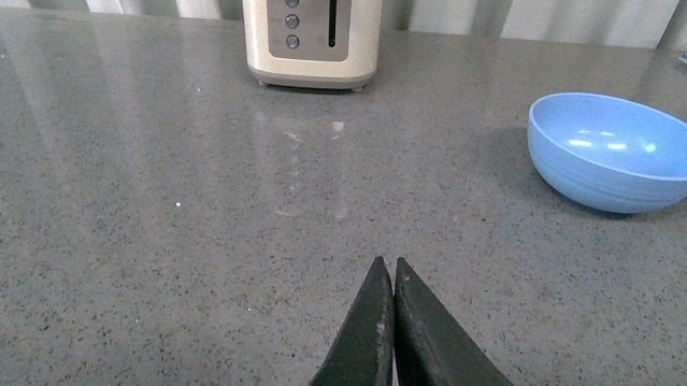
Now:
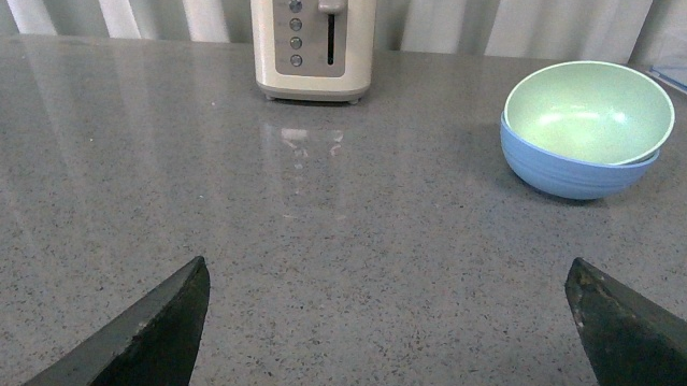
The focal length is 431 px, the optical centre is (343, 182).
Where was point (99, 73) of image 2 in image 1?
[74, 52]
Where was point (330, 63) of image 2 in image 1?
[331, 46]
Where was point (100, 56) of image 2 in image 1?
[77, 32]
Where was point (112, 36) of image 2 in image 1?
[91, 10]
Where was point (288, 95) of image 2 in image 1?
[283, 80]
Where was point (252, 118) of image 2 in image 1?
[242, 107]
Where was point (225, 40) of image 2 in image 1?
[215, 16]
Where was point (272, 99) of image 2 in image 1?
[265, 85]
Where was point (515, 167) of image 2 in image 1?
[547, 173]
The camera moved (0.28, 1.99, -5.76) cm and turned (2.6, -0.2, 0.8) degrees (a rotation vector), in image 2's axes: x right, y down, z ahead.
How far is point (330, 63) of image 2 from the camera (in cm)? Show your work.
Same point in image 1: (331, 46)
Lens distortion: small
Corrected for the turn = (331, 46) rotated by (-2.6, 0.2, -0.8) degrees = (331, 67)
Disparity in y = 67 - 63 = 4 px, too small to triangulate
Estimated depth: about 50.6 cm
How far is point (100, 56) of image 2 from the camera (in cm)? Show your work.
Same point in image 1: (77, 32)
Lens distortion: small
Corrected for the turn = (77, 32) rotated by (-2.6, 0.2, -0.8) degrees = (81, 58)
Disparity in x = 81 - 100 = -19 px
Pixels from centre = 81 - 343 = -262 px
Depth = (focal length * move right - pixels from centre * move ahead) / disparity = (431 * 0.28 - (-262) * (-5.76)) / (-19) = (120.68 - 1509.12) / (-19) = -1388.44 / (-19) = 73.1 cm
